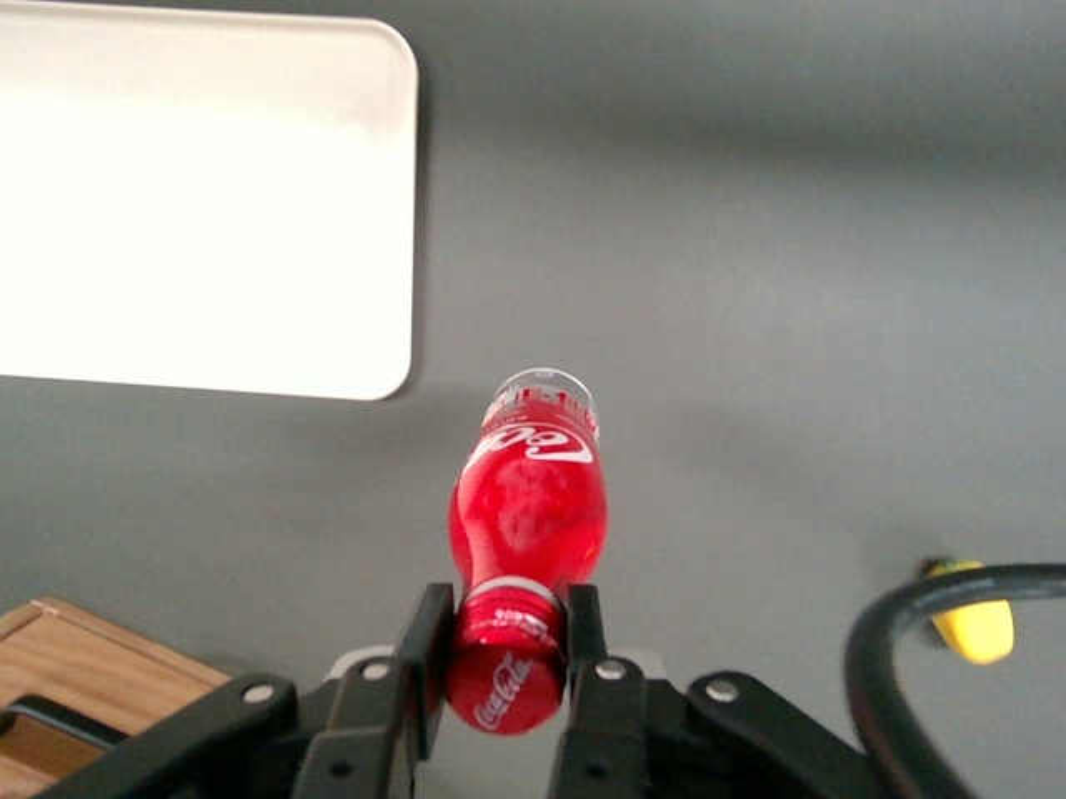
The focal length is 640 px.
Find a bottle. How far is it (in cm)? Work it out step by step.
Location: (527, 508)
Edges: (451, 551), (600, 552)
Size in the image = sqrt((600 - 451)**2 + (552 - 551)**2) = 149 px
True size ~ 4.4 cm
Distance from the camera = focal length * true size / size in the image = 640 * 4.4 / 149 = 18.9 cm
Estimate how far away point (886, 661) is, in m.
0.11
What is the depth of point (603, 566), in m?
0.52
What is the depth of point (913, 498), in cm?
50.6
